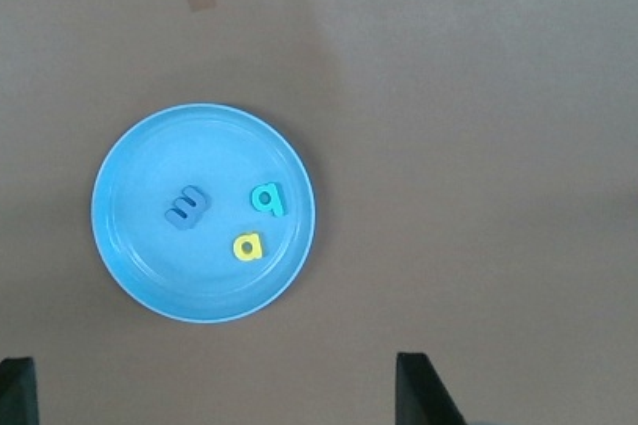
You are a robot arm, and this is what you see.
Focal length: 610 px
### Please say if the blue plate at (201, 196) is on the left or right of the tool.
Left

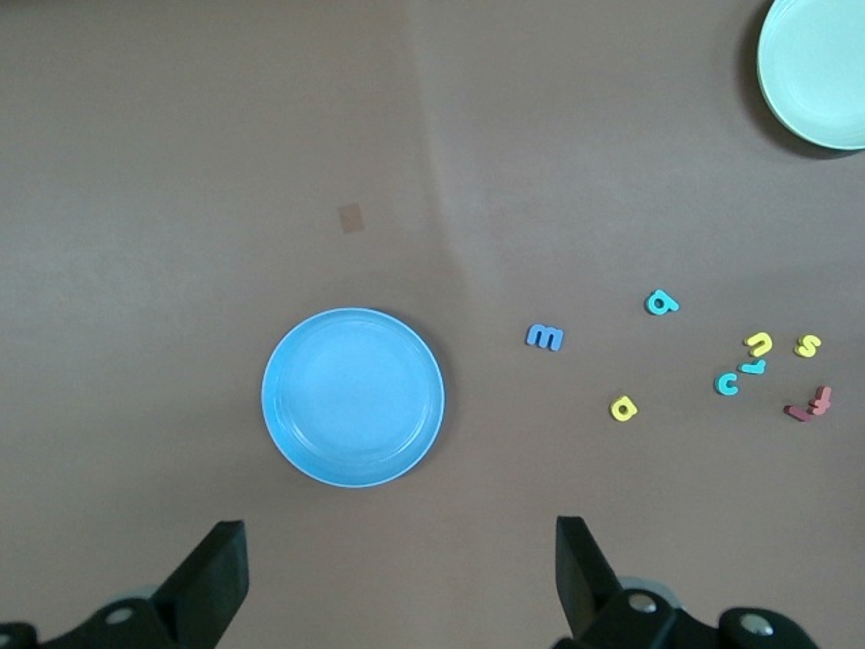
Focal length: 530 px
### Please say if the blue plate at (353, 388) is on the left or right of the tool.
Left

